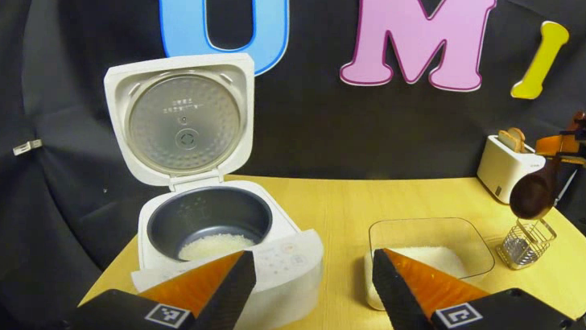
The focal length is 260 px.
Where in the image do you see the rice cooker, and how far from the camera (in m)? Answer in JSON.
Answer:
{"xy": [226, 246], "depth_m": 0.456}

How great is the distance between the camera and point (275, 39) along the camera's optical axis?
46.6 cm

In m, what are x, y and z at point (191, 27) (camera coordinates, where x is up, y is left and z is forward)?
(0.323, 0.226, 0.448)

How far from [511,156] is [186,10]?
87.6 cm

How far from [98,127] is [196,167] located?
45.3 cm

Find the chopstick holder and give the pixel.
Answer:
(526, 241)

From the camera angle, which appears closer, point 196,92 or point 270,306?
point 270,306

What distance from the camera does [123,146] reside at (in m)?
0.358

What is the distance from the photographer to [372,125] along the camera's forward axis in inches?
23.55

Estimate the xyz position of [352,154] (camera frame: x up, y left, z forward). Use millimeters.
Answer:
(31, -155, 663)

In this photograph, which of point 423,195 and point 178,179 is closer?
point 178,179

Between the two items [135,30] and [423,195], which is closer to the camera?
[135,30]

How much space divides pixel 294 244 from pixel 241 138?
0.259m

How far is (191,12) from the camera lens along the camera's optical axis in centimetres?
42.5

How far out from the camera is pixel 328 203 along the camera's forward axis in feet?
2.146

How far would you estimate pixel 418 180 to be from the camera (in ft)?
2.371

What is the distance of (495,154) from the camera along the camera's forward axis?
0.571 metres

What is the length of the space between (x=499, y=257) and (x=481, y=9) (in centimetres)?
62.2

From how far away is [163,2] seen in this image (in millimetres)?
405
